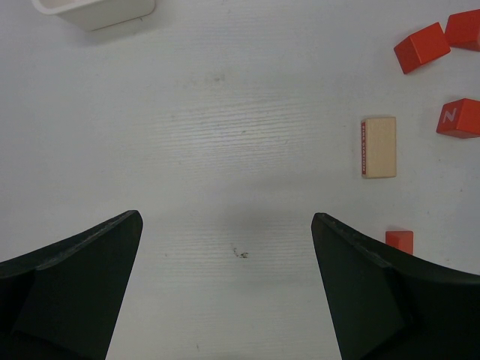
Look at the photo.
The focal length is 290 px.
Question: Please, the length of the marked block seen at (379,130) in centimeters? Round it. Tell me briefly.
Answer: 6 cm, roughly.

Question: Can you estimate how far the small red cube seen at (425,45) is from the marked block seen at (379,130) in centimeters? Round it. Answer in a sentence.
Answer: That's roughly 8 cm.

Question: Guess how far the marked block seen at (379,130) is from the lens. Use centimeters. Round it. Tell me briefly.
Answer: Around 29 cm.

